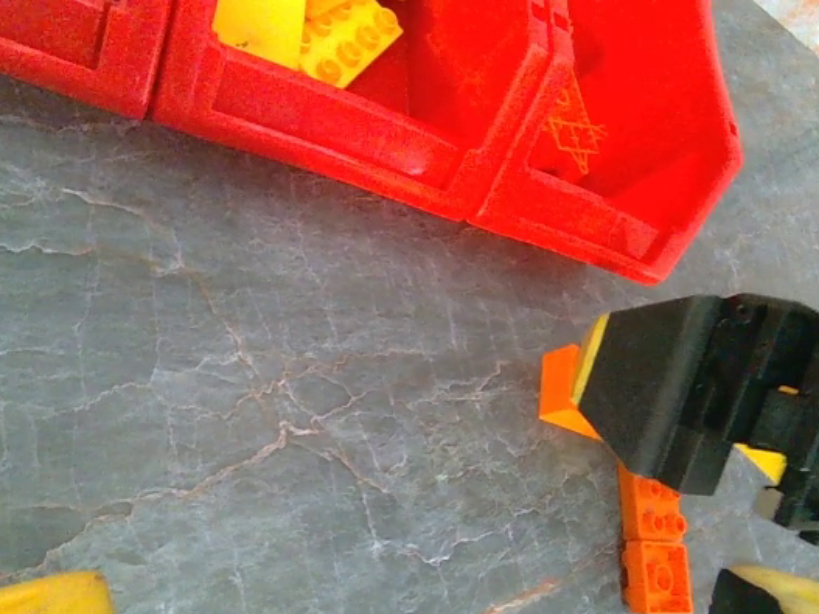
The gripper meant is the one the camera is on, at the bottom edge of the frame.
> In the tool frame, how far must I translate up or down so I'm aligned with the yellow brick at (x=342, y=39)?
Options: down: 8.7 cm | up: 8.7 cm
up: 8.7 cm
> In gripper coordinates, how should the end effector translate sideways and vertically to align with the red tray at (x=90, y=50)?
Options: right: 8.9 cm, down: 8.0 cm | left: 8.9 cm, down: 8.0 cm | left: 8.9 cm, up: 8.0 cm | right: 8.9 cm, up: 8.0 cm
left: 8.9 cm, up: 8.0 cm
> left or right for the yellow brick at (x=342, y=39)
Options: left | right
left
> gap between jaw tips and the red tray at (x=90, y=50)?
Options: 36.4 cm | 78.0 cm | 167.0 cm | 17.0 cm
17.0 cm
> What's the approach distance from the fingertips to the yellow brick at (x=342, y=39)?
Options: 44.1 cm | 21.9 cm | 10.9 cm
21.9 cm
